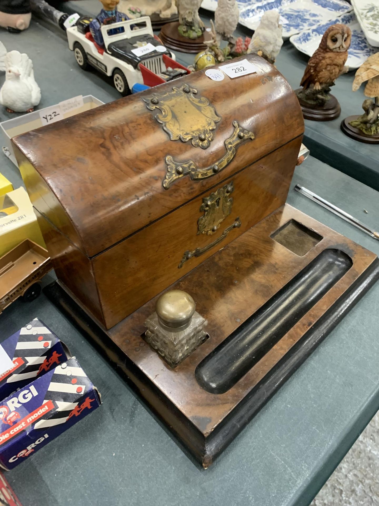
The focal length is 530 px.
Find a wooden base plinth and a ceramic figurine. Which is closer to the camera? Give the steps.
Wooden base plinth: at (181, 41), depth ≈ 106.7 cm
Ceramic figurine: at (324, 75), depth ≈ 86.9 cm
Comparison: 86.9 < 106.7
Closer: ceramic figurine
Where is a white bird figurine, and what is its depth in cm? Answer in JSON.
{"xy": [267, 37], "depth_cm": 82.1}
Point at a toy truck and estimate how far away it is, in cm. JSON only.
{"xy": [125, 53], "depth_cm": 91.7}
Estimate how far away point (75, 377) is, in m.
0.557
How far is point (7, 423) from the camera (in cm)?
52.8
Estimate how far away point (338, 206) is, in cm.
81.6
